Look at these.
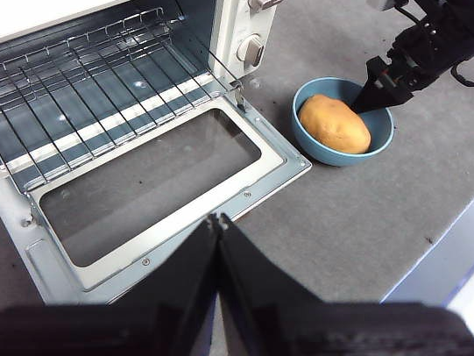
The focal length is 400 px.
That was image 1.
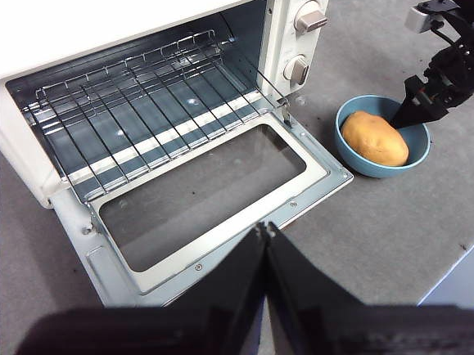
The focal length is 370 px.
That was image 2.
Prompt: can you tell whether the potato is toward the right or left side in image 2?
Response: right

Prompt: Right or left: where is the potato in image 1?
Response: right

